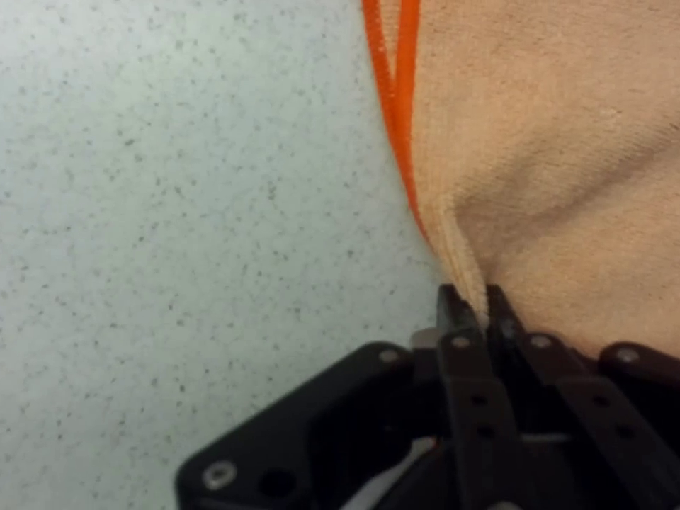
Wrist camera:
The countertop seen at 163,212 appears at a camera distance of 0.179 m.
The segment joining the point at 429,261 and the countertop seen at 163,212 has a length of 0.092 m.
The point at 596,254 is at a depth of 0.165 m.
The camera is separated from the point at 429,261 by 0.176 m.
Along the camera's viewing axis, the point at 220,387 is 0.184 m out.
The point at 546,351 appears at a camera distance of 0.120 m.
